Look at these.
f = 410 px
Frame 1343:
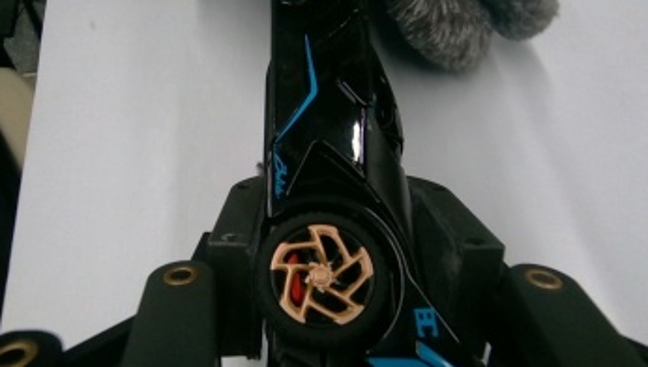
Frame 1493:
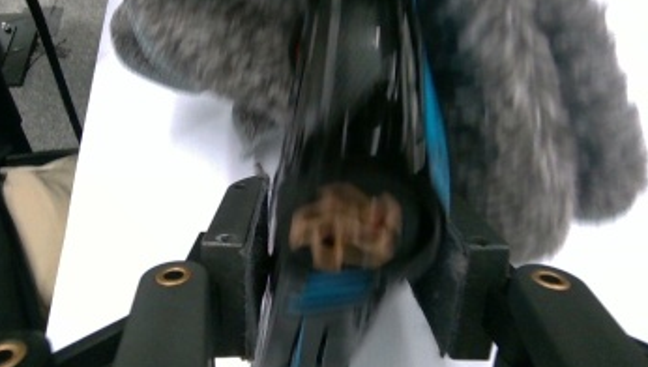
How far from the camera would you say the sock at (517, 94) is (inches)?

4.3 in

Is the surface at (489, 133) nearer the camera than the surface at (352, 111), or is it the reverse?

The surface at (352, 111)

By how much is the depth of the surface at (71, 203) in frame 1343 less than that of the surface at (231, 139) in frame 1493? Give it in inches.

3.5 in

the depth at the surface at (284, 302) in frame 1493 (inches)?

3.1 in

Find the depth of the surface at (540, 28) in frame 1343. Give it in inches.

6.2 in

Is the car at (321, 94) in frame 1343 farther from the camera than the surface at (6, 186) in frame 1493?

Nope

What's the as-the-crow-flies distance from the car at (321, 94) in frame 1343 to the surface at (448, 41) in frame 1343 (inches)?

3.5 in

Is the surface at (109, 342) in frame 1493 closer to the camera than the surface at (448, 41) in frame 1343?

Yep

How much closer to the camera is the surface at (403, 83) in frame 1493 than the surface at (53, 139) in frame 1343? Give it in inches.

2.9 in

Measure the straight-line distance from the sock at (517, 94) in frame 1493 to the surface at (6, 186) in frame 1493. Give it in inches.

13.7 in

